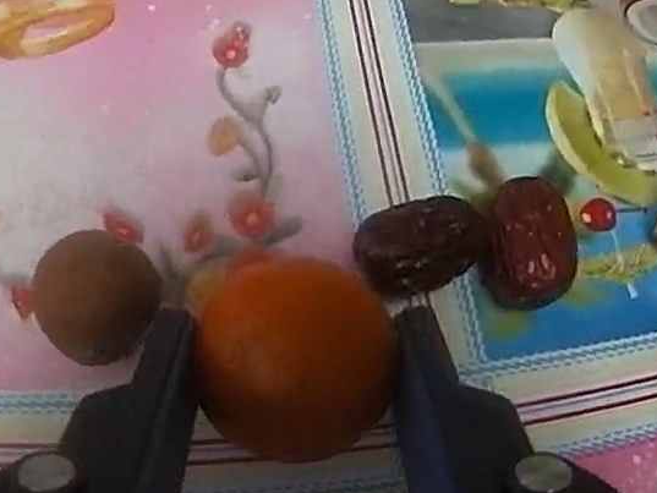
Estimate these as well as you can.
Question: Suppose the fingers open to 2 inches. Is the orange at (297, 359) too wide to slip between them? Answer in JSON.
Answer: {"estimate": false}

Question: Getting the orange at (297, 359) to the brown round fruit at (98, 297) means moving it which way on screen, right or left? Answer in JSON.
Answer: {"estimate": "left"}

